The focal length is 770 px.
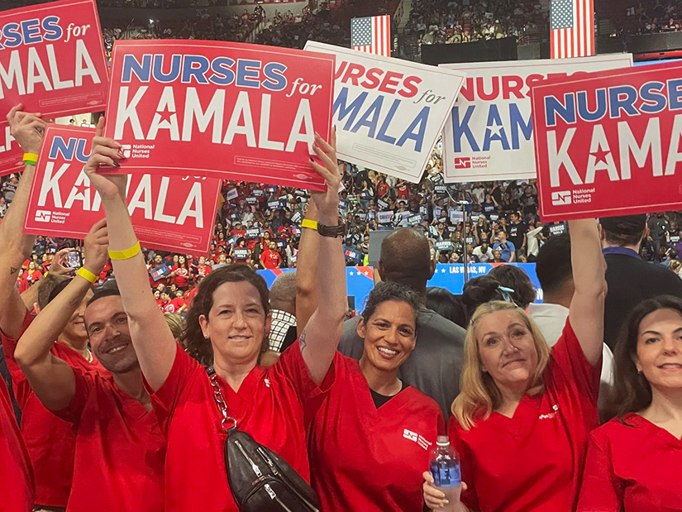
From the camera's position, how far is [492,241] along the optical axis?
49.5ft

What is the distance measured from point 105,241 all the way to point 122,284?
468mm

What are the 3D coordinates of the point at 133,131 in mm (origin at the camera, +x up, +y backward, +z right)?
(421, -2609, -704)

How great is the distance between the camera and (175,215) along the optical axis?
3175 millimetres

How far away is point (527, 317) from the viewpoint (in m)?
2.66

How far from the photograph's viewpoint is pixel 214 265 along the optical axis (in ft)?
48.8

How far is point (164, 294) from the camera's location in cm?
1251

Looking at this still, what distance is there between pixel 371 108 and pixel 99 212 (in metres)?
1.29

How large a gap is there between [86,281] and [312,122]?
3.10 ft

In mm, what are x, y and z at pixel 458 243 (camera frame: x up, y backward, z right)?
(244, -15212, 2313)

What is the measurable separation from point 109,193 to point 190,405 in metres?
0.71

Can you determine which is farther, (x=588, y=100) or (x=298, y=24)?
(x=298, y=24)

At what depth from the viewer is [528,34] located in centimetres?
2258

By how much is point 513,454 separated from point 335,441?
0.59 m

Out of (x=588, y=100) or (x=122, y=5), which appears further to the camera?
(x=122, y=5)

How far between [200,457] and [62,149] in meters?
1.49

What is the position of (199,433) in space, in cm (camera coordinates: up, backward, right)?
(-55, -240, -44)

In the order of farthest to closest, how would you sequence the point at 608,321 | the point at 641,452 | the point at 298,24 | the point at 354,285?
the point at 298,24
the point at 354,285
the point at 608,321
the point at 641,452

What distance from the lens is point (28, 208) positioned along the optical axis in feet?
9.76

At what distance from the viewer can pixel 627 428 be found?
2.34m

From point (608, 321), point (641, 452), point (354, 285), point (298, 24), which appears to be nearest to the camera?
point (641, 452)

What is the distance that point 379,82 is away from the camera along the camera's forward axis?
11.6 ft

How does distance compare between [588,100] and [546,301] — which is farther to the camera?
[546,301]
